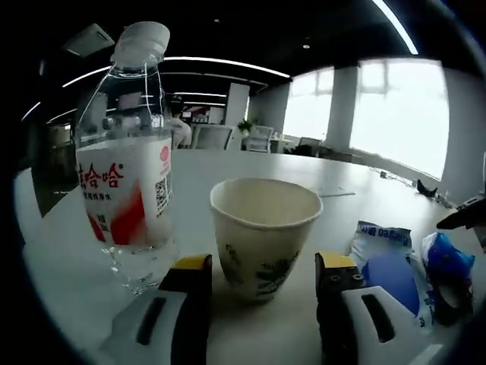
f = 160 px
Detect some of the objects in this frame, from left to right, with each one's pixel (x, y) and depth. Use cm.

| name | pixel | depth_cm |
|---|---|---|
| office chair | [210, 137] | 144.9 |
| green potted plant | [244, 126] | 330.4 |
| white paper cup | [251, 290] | 9.2 |
| office chair | [259, 138] | 306.6 |

